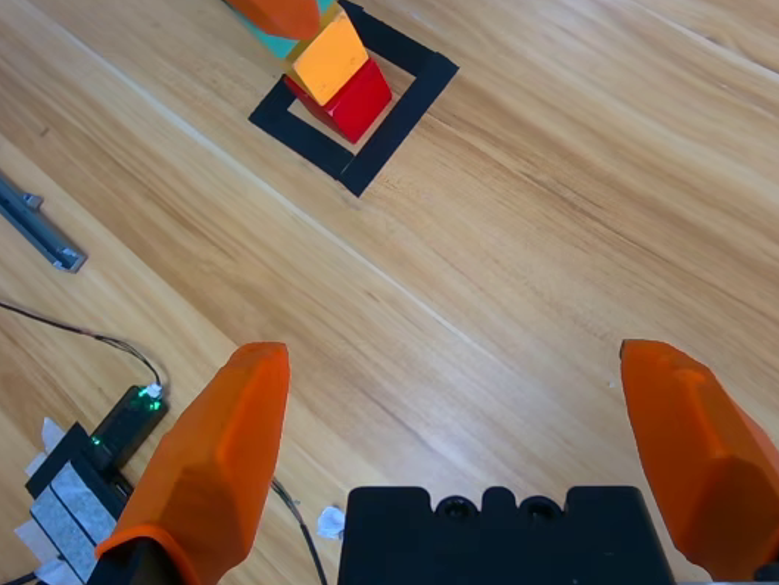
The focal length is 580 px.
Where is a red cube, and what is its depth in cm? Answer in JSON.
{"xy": [362, 99], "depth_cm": 34.1}
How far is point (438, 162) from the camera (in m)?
0.350
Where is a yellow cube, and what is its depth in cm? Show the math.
Pixel: (323, 62)
Edges: (300, 84), (353, 29)
Size in pixels = √((353 - 300)² + (84 - 29)²) = 76 px
Real size ≈ 4.0 cm
Distance = focal length · real size / size in pixels = 580 · 4.0 / 76 = 30.5 cm
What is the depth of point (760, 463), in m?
0.097
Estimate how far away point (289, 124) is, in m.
0.377
